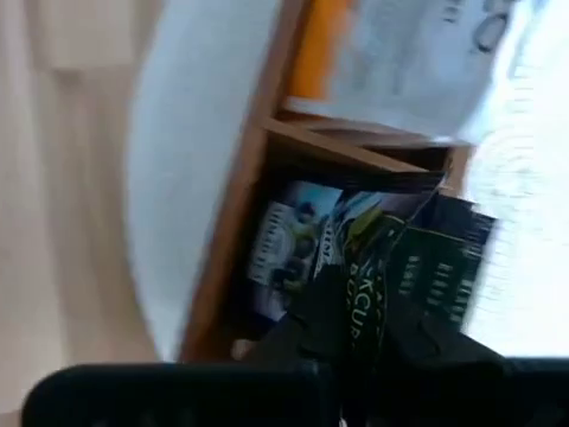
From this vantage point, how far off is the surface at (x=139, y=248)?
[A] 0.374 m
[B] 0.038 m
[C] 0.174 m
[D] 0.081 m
[C] 0.174 m
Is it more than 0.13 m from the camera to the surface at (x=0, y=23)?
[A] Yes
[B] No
[A] Yes
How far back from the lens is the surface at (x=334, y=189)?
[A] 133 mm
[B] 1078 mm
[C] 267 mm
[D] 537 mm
[A] 133 mm
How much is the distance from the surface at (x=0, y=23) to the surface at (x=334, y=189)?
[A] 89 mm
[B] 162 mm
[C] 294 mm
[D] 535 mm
[B] 162 mm
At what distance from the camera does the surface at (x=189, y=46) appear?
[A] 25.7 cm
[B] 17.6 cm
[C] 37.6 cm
[B] 17.6 cm
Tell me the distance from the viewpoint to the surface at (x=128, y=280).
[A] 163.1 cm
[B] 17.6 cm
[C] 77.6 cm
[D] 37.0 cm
[B] 17.6 cm
